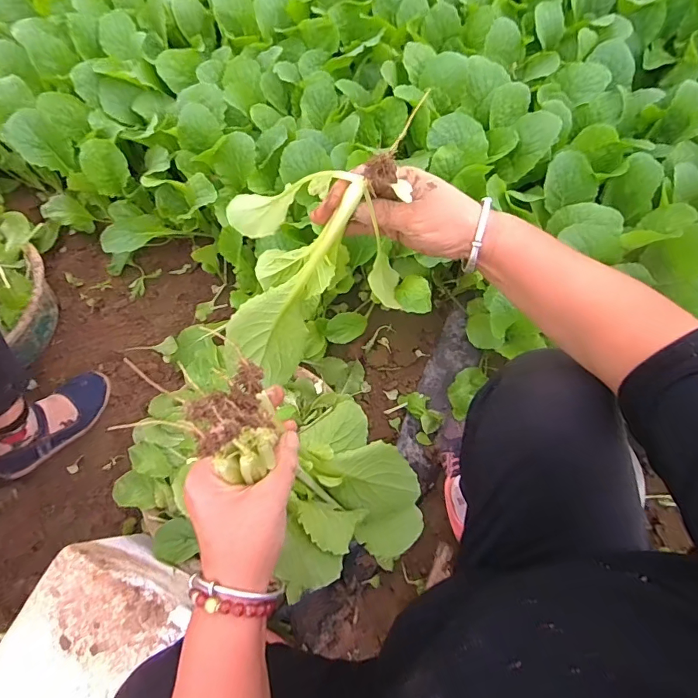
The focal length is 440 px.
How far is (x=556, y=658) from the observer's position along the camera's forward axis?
236mm

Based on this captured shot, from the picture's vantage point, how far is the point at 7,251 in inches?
33.72

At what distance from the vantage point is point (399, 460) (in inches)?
18.05

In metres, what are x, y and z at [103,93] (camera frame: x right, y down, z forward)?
(-0.500, -0.519, 0.889)

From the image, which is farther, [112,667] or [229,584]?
[112,667]

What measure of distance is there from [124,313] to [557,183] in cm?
90.3

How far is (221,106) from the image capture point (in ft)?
2.83

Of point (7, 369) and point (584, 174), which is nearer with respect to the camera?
point (7, 369)

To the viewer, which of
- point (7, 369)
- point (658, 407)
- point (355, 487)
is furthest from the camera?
point (7, 369)

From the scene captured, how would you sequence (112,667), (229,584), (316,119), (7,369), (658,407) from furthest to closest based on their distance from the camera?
(316,119), (7,369), (112,667), (658,407), (229,584)

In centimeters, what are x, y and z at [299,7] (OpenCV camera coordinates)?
(-10.6, -73.0, 93.3)

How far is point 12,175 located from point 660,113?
137.2 cm

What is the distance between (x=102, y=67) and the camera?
867 millimetres

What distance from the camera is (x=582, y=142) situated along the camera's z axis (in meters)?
0.79

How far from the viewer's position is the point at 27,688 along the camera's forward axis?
0.48 m

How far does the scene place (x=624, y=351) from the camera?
0.34 meters

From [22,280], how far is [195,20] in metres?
0.66

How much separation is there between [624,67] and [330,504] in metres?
1.01

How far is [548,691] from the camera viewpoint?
0.23 m

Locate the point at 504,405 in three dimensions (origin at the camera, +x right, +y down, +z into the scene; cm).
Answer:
(16.2, 5.9, 45.4)

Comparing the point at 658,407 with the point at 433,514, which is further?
the point at 433,514

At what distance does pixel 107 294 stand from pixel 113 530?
0.50m

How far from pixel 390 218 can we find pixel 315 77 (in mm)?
655
